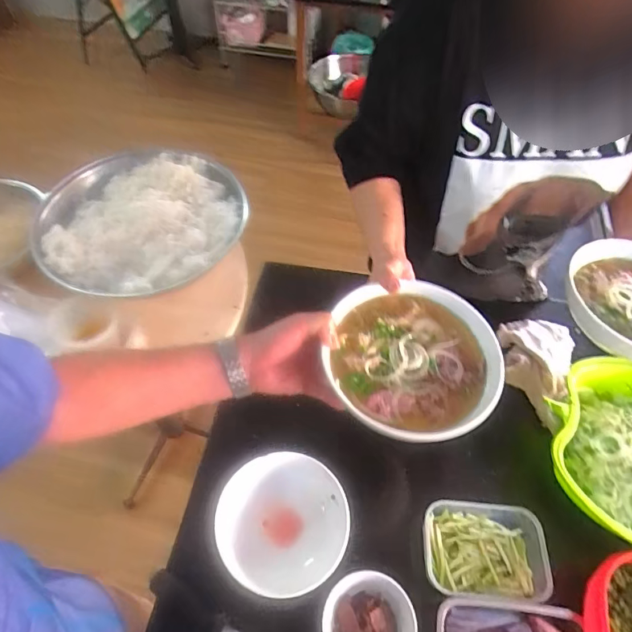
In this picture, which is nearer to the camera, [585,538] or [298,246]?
[585,538]

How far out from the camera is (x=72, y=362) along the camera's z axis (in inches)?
16.86

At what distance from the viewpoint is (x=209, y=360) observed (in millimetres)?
455

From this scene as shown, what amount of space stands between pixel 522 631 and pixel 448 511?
0.486 feet

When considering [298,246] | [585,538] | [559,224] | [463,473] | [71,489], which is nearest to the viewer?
[559,224]

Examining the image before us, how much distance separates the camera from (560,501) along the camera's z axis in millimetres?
723

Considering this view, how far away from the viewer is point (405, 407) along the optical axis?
0.459 meters

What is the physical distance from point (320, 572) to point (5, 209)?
81.4 centimetres

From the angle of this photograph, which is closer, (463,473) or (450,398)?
(450,398)

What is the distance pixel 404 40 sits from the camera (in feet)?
2.056

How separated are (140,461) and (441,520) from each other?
99.8 centimetres

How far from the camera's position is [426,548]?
0.582 metres

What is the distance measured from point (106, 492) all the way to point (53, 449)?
201 mm

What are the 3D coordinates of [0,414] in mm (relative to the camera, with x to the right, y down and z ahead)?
(-227, 71, 316)

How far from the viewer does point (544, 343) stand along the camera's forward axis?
0.769 metres

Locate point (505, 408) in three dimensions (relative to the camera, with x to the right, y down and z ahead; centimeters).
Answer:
(33.0, 16.1, 76.2)

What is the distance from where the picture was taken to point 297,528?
602 millimetres

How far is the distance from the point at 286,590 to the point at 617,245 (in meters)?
0.626

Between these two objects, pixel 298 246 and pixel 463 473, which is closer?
pixel 463 473

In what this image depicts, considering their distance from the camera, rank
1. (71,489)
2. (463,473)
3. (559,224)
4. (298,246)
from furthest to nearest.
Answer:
1. (298,246)
2. (71,489)
3. (463,473)
4. (559,224)

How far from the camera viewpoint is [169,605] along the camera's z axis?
556 mm

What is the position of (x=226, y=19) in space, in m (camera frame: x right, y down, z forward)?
(-0.454, -1.513, 2.234)

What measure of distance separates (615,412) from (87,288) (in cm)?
83.6
